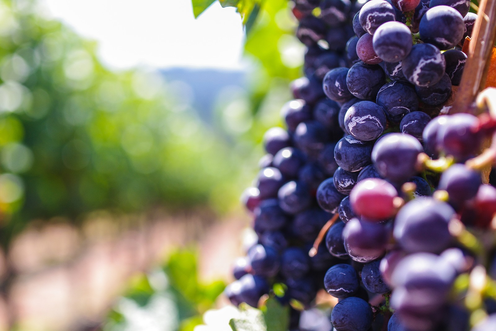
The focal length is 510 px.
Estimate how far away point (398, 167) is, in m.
0.13
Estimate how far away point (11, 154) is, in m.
0.19
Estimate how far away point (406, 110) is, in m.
0.13
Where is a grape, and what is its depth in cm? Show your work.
Location: (421, 222)
Endpoints: (395, 237), (454, 213)
Apparent size = sqrt((454 - 395)^2 + (237 - 213)^2) = 64 px
Physical size ≈ 1.6 cm
Depth = focal length * physical size / apparent size = 510 * 1.6 / 64 = 12.8 cm
